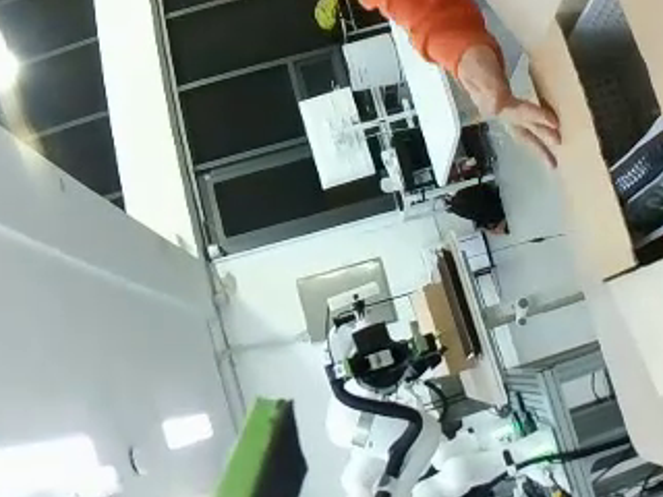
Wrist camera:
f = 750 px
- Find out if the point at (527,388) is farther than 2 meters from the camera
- Yes
